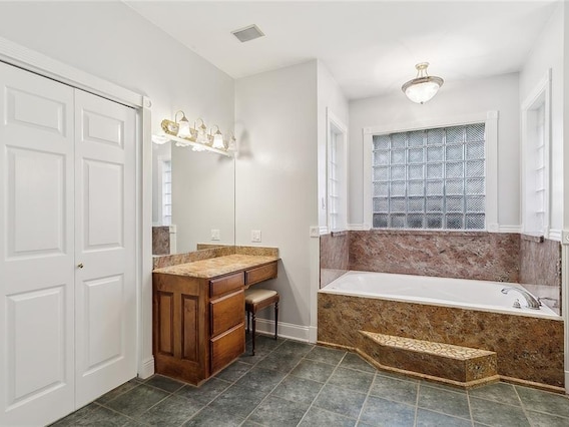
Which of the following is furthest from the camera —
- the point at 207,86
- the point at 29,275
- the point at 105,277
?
the point at 207,86

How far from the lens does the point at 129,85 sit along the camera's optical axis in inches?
89.3

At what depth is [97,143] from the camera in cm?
207

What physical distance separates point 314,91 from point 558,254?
7.65 ft

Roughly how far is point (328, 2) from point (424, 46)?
1.07 meters

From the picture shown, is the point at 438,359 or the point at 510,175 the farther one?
the point at 510,175

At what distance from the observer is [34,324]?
174 centimetres

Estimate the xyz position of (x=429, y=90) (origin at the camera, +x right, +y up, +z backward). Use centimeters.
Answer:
(129, 110, -287)

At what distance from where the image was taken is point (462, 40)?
2705mm

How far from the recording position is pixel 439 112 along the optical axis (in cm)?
367

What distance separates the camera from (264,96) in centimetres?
331

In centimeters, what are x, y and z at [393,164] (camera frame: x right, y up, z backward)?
(134, 60, -397)

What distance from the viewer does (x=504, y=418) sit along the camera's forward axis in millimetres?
1955

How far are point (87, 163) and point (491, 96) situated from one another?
3.85 m

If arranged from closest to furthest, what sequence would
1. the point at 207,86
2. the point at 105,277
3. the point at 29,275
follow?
the point at 29,275
the point at 105,277
the point at 207,86

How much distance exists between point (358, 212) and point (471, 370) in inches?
83.4

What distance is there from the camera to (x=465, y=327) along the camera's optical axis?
2.52 m

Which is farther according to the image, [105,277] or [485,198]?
[485,198]

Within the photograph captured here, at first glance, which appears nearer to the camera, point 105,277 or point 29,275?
point 29,275

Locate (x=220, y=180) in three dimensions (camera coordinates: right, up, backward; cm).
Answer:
(-67, 34, -332)

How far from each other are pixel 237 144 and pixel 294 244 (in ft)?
4.10

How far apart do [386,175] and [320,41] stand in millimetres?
1893

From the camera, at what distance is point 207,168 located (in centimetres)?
317
